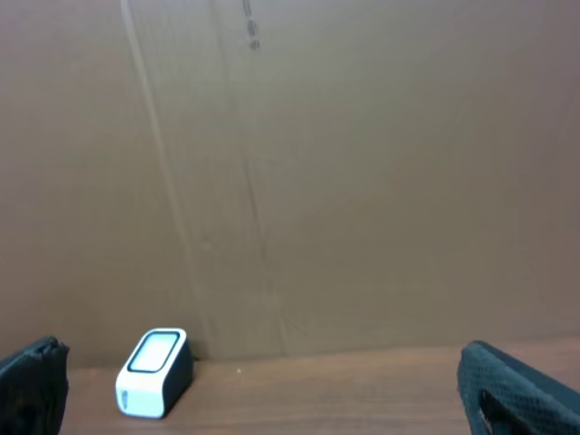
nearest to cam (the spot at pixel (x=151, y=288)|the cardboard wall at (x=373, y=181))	the cardboard wall at (x=373, y=181)
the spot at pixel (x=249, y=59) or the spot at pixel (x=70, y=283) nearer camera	the spot at pixel (x=249, y=59)
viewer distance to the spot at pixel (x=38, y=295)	772 mm
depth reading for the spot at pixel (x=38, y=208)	718 mm
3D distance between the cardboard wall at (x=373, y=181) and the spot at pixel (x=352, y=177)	34 mm
